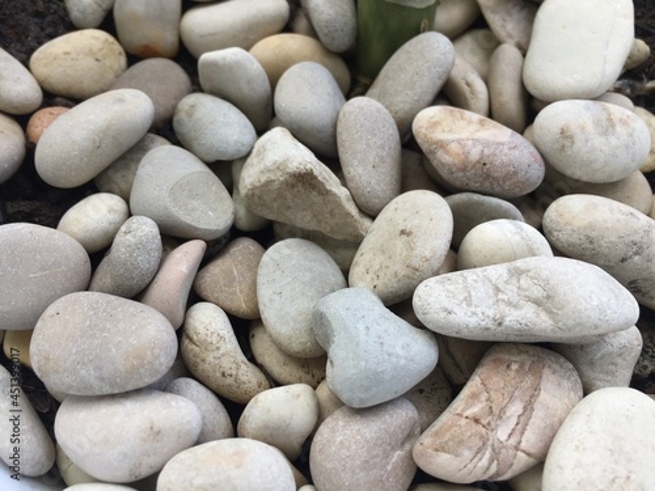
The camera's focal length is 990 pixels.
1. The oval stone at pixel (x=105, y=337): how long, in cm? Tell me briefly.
I'd guess 4.6 centimetres.
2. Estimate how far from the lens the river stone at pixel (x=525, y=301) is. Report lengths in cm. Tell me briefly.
It's roughly 31.7 centimetres from the lens.
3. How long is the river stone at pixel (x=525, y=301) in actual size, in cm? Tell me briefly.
7.0 centimetres.
